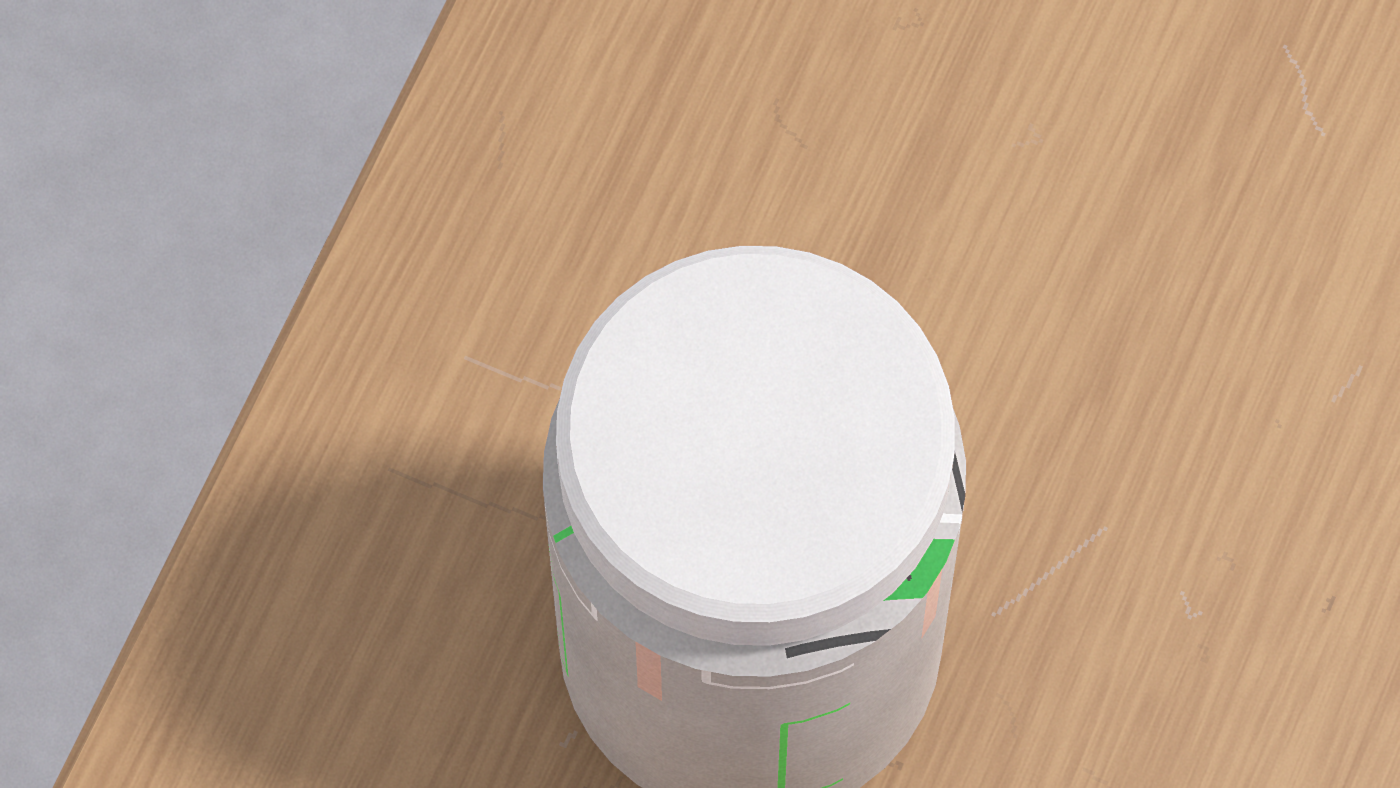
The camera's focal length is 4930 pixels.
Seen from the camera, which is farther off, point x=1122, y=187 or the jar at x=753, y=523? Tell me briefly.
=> Point x=1122, y=187 is the farther one.
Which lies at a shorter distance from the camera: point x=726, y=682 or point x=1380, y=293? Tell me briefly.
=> Point x=726, y=682 is nearer.
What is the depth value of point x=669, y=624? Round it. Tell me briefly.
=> 27 inches or so.
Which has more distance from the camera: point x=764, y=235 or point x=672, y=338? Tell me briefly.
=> Point x=764, y=235, by depth.
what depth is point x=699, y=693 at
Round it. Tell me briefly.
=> Depth: 28 inches.
